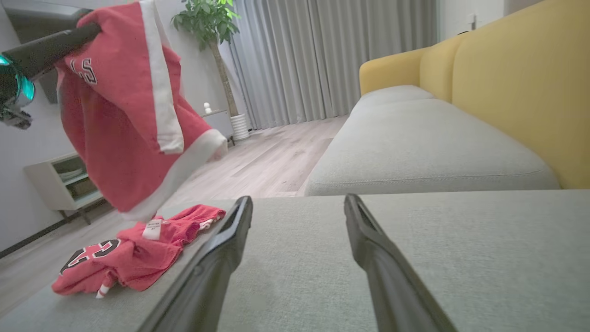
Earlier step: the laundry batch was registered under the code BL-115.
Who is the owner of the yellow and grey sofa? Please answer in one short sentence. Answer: The photo does not show who owns the sofa, so I cannot tell.
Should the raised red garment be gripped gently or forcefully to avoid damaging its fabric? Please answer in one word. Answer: Gently
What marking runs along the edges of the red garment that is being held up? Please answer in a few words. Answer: Wide white bands
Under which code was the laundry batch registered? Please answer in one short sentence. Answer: The laundry batch was registered under the code BL-115.
Say the depth of the spot located at [152, 229]. Answer: 36.3 cm
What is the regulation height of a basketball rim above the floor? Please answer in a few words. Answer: Ten feet (about 3.05 metres)
